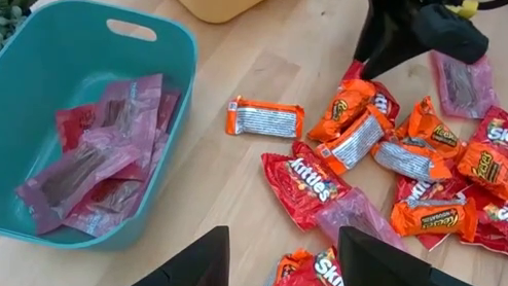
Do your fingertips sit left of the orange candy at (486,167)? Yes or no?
Yes
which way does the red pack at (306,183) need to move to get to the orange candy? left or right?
right
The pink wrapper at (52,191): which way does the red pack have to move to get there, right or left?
left
